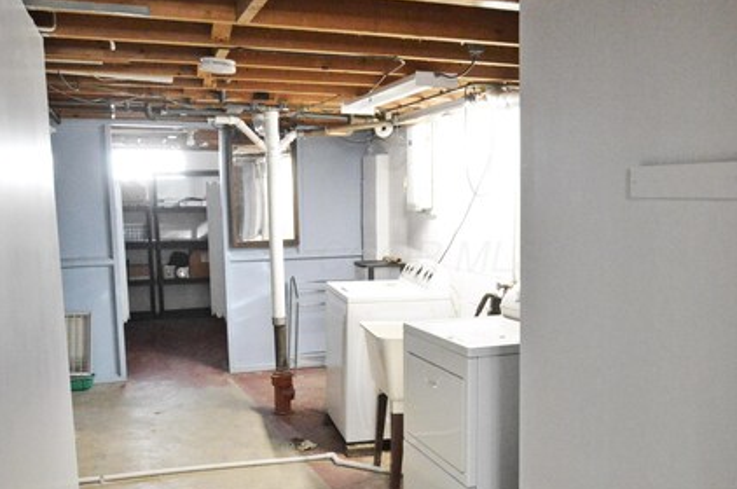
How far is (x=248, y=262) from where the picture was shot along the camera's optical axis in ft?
20.2

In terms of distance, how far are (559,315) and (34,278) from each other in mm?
1429

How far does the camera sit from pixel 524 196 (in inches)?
77.9

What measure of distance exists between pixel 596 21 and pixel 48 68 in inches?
125

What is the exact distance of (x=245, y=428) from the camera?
459 centimetres

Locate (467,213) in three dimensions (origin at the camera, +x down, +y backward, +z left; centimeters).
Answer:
(-20, -426, -64)

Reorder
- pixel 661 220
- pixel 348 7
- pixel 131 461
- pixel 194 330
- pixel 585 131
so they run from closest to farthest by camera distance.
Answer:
1. pixel 661 220
2. pixel 585 131
3. pixel 348 7
4. pixel 131 461
5. pixel 194 330

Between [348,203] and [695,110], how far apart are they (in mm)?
5121

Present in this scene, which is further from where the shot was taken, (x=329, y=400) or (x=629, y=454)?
(x=329, y=400)

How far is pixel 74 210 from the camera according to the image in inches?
227

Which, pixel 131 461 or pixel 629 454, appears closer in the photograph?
pixel 629 454

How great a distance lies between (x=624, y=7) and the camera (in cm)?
154

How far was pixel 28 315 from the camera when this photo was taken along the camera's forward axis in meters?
1.80

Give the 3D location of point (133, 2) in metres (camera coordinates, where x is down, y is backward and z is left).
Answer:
(-0.88, -2.55, 0.85)

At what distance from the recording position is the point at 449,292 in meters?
4.35

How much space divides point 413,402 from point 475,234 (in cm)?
139

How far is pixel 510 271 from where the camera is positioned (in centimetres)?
370

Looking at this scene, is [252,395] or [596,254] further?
[252,395]

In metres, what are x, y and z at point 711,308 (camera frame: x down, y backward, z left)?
(0.13, -1.30, -0.69)

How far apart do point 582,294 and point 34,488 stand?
56.1 inches

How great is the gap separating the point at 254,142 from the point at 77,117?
4.54 feet

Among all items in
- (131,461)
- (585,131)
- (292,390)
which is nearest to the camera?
(585,131)

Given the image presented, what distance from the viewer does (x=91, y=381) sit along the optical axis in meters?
5.76
